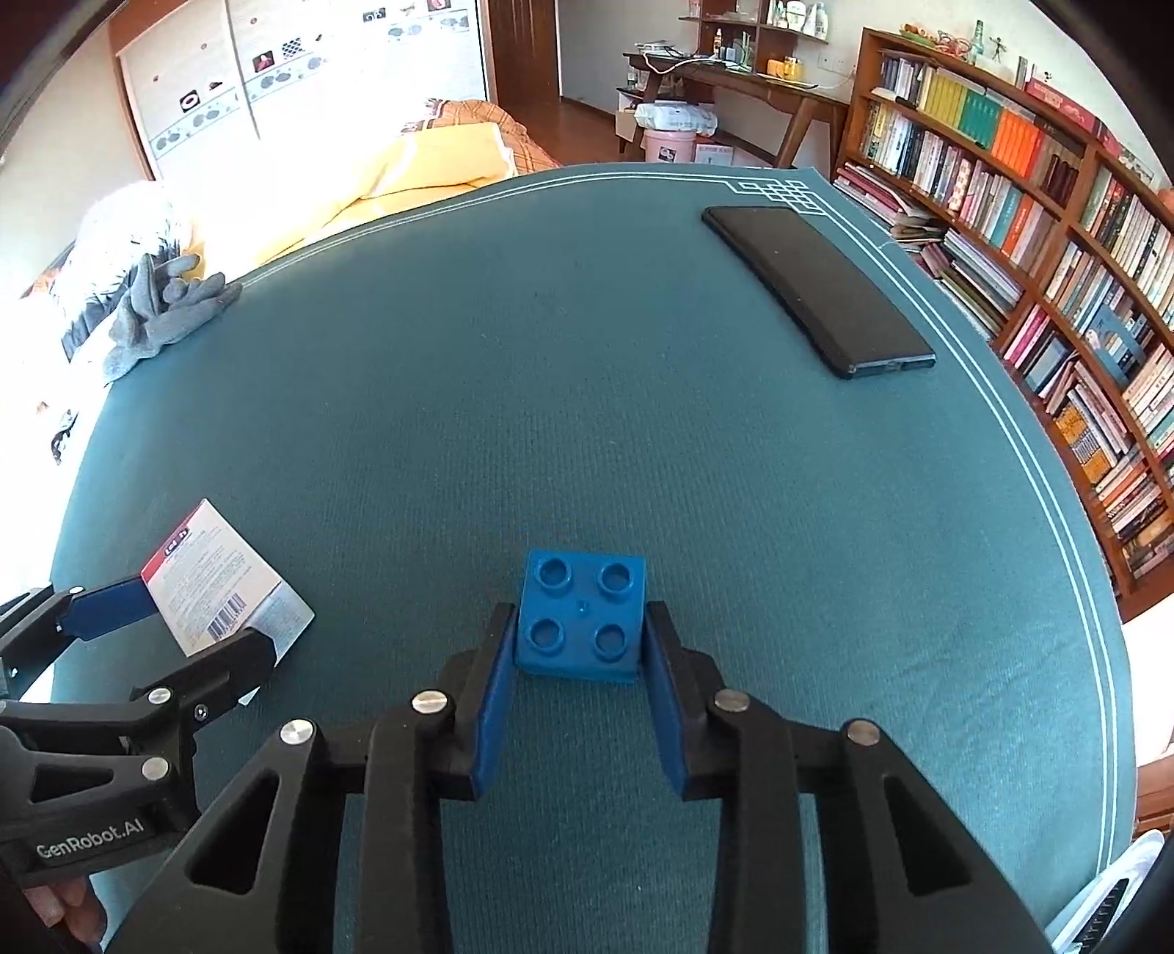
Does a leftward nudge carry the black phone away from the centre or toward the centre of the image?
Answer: toward the centre
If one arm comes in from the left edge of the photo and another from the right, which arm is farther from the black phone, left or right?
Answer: left
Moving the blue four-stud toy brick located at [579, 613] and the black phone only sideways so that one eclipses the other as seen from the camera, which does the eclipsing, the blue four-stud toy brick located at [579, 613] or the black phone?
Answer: the blue four-stud toy brick
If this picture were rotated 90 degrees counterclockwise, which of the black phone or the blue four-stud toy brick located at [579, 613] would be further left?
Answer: the black phone
